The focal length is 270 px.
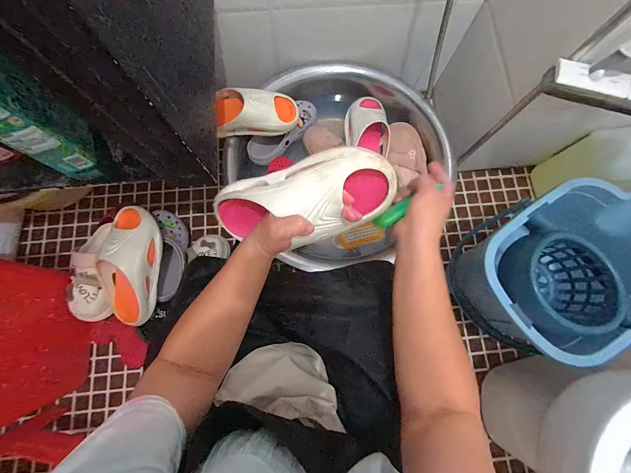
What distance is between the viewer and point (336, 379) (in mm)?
412

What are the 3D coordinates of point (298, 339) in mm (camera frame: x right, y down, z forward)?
(-27, 168, 442)

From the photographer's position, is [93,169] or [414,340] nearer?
[414,340]

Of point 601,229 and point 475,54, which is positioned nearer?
point 601,229

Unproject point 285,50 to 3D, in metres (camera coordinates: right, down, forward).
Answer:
(-0.078, -0.493, 0.717)

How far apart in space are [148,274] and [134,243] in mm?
76

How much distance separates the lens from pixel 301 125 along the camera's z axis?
77.4 centimetres

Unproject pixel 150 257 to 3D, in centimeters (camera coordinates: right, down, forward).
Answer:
(-37.7, 4.8, 61.9)

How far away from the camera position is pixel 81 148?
0.419 meters

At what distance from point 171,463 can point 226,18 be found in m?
0.821

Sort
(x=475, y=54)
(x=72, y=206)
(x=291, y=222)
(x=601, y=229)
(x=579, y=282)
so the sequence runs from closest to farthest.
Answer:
(x=291, y=222) < (x=579, y=282) < (x=601, y=229) < (x=475, y=54) < (x=72, y=206)

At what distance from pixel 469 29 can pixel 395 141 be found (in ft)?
1.056

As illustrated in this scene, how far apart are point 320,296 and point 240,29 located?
2.191 feet

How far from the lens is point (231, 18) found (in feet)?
2.085

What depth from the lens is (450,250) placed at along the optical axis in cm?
80.8

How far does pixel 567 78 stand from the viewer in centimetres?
45.2

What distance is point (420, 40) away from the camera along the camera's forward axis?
0.761 meters

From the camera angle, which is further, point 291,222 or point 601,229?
point 601,229

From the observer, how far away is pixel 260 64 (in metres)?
0.729

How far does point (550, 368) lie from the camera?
672 mm

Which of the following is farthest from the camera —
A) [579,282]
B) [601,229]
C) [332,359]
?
[601,229]

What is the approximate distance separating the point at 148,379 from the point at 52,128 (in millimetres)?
358

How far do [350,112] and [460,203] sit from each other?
0.444m
